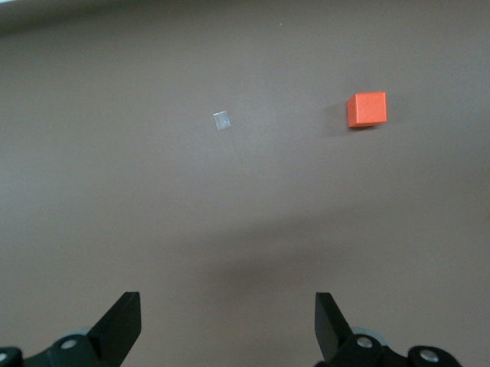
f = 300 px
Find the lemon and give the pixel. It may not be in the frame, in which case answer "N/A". N/A
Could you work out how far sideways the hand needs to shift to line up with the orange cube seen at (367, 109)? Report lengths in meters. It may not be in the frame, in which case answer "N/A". right by 0.203
